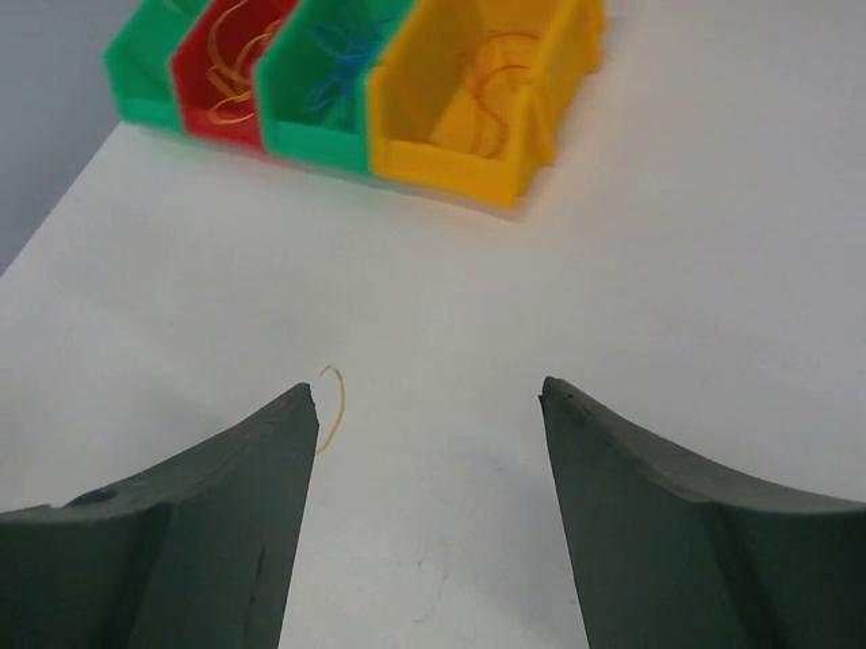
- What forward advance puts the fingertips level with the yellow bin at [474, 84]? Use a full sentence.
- Along the tool axis, the yellow bin at [474, 84] sits beyond the tool tip by 13.5in.
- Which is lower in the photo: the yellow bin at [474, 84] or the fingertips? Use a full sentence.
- In the photo, the fingertips appear lower than the yellow bin at [474, 84].
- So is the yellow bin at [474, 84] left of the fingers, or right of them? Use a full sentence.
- Aligning the TCP with the yellow bin at [474, 84] requires a shift to the right.
